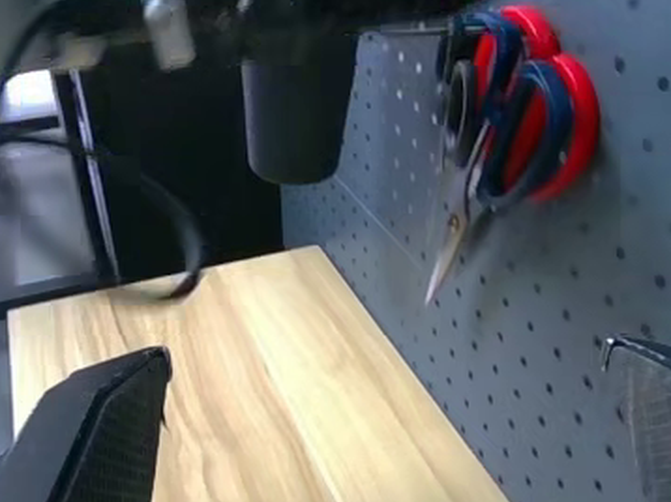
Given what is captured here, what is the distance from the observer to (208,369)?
56.2cm

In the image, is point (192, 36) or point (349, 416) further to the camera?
point (349, 416)

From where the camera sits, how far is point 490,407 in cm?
44.4

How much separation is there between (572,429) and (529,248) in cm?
9.3

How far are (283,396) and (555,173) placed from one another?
292 millimetres

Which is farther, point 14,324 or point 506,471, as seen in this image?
point 14,324

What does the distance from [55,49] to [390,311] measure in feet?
1.218

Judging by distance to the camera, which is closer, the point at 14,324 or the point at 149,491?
the point at 149,491

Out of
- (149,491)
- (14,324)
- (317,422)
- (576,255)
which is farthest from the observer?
(14,324)

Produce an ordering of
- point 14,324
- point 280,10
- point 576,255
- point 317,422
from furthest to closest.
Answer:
point 14,324
point 317,422
point 576,255
point 280,10

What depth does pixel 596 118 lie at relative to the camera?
11.98 inches

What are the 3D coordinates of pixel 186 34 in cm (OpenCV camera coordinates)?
(-4.8, -7.0, 24.6)

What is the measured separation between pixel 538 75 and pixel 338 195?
13.48 inches

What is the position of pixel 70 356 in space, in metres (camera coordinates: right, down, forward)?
(-0.211, 0.085, 0.580)

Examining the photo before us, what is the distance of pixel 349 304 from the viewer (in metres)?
0.631

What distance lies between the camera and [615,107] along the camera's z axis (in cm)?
29.6

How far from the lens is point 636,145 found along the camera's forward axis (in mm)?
288

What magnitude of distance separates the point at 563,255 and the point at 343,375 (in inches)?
9.78

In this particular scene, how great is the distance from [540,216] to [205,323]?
343mm

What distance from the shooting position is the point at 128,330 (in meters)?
0.610

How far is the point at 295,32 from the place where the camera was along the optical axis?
0.835 feet

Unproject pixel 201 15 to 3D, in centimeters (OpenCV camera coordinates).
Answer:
(-4.3, -7.6, 24.6)

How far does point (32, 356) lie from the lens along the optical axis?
22.88 inches
